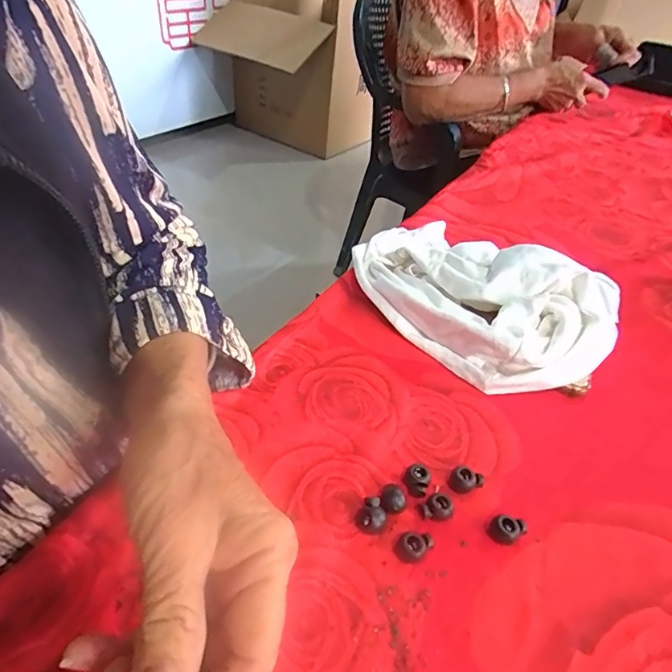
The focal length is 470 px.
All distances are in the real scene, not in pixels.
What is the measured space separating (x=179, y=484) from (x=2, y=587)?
0.377ft

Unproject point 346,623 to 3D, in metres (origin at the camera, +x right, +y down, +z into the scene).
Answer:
(0.005, 0.140, 0.232)

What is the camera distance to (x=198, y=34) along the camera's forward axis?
5.569ft

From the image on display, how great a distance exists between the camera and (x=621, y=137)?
83.1cm

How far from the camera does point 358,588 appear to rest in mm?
245

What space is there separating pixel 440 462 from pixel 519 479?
5.0 cm

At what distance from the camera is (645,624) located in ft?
0.787

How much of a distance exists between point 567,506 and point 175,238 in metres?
0.301

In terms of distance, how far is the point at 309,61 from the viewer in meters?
1.761

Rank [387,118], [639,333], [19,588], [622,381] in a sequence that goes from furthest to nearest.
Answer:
[387,118] → [639,333] → [622,381] → [19,588]

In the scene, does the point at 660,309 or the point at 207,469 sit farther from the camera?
the point at 660,309

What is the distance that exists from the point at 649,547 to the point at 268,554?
22.9cm

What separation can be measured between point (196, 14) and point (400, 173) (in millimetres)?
1173

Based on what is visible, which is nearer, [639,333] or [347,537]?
[347,537]

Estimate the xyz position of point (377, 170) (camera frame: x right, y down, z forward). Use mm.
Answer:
(96, -387, 1106)

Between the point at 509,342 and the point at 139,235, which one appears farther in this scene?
the point at 509,342

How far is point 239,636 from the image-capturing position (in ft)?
0.540

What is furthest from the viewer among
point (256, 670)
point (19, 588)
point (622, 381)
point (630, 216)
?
point (630, 216)

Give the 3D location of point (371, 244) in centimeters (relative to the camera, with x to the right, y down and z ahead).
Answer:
(3.4, -8.8, 45.7)

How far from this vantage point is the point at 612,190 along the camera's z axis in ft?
2.193

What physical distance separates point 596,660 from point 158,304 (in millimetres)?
284

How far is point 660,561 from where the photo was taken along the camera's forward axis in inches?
10.44

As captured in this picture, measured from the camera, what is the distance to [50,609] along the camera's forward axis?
0.708 feet
